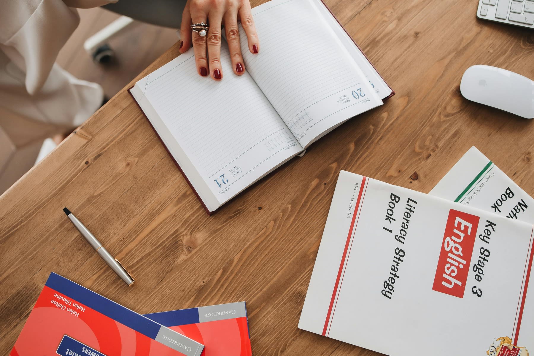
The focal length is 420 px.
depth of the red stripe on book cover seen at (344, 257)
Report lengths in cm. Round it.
Roughly 53 centimeters
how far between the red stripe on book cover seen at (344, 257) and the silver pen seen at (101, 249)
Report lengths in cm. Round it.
Roughly 31 centimeters
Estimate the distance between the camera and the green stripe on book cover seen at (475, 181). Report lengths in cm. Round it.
Roughly 55 centimeters
